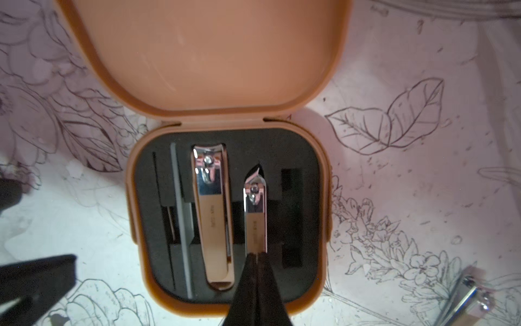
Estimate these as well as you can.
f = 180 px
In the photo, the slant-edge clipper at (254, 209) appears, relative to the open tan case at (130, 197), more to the right.
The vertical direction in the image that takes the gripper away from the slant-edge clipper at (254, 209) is down.
